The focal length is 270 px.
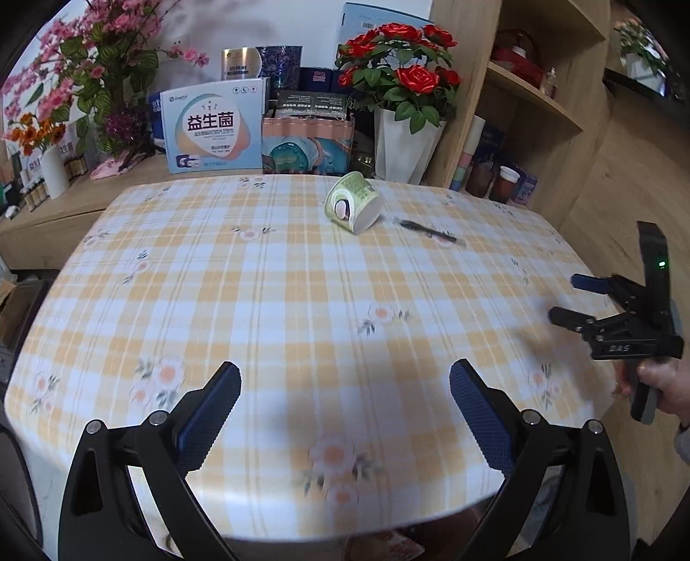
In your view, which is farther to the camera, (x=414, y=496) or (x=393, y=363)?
(x=393, y=363)

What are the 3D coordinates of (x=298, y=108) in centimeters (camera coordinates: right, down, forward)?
(-11.2, -44.6, 55.0)

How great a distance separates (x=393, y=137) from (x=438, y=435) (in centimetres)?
56.8

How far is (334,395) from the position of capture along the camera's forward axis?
22.6 cm

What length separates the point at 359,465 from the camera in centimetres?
18.4

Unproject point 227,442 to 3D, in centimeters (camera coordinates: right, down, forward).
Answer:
(-9.6, 13.0, 17.9)

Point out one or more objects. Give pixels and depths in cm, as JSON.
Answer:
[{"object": "black spoon", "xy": [429, 231], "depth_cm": 43.6}, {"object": "tipped green cup", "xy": [354, 202], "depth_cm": 34.8}]

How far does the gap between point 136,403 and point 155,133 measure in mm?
860

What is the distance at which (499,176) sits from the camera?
634mm

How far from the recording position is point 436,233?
17.15 inches

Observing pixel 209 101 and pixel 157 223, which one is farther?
pixel 209 101

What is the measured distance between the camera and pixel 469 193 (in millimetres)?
692

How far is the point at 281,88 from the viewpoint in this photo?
53.8 cm

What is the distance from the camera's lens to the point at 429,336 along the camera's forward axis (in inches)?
11.23

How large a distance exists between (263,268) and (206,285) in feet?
0.246

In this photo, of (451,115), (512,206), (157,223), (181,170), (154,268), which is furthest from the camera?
(512,206)

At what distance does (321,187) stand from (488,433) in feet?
1.617

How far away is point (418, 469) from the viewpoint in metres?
0.184
